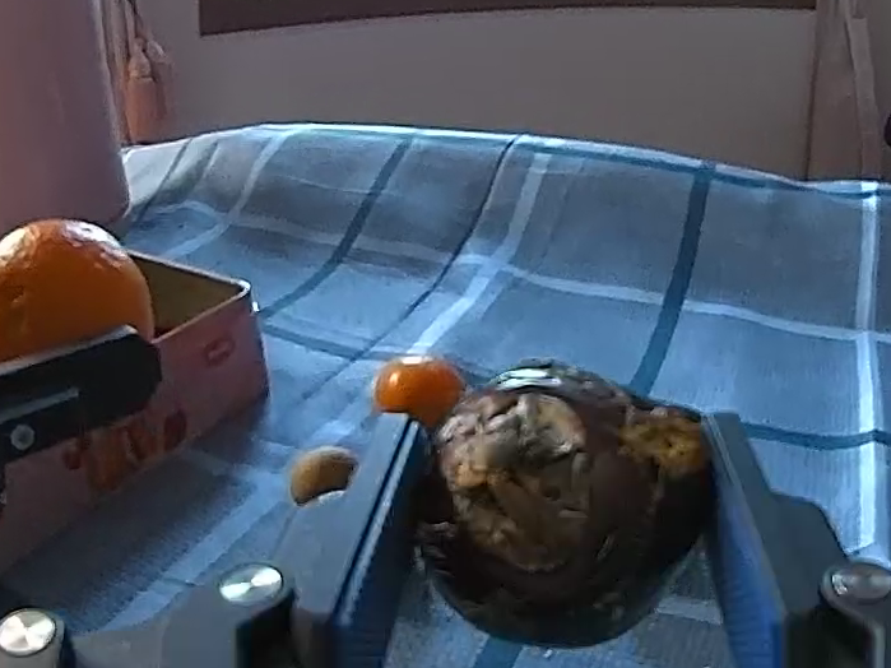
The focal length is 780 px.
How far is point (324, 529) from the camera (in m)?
0.088
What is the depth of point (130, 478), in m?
0.258
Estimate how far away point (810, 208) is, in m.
0.438
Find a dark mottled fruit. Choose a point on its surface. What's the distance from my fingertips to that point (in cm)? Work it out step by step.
Where the fingertips would meet: at (559, 451), depth: about 12.9 cm
Dark mottled fruit: at (566, 493), depth: about 9.5 cm
Ahead = object depth - fingertip depth = 9.5 - 12.9 = -3.4 cm
Right of the fingertips: about 0.1 cm
Down from the fingertips: about -0.4 cm
Total distance = sqrt(ahead^2 + right^2 + down^2) = sqrt((-3.4)^2 + 0.1^2 + (-0.4)^2) = 3.4 cm
